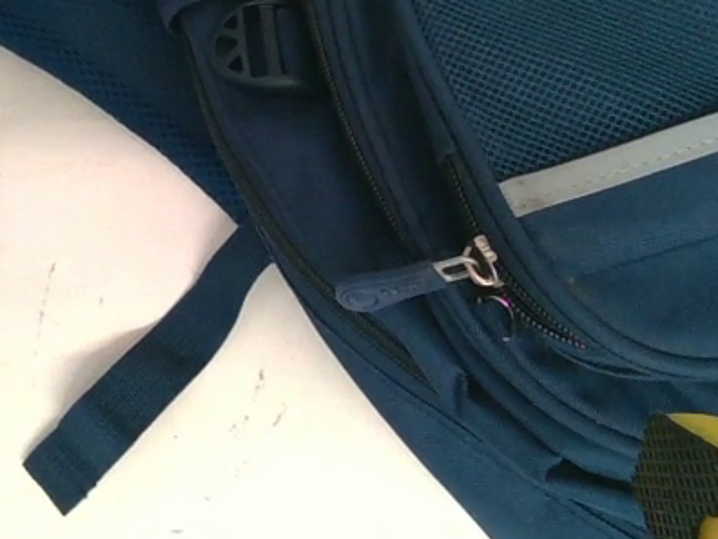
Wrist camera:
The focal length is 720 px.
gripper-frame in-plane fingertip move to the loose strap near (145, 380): left: 4.8 cm and down: 10.2 cm
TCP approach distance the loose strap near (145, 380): 13.3 cm
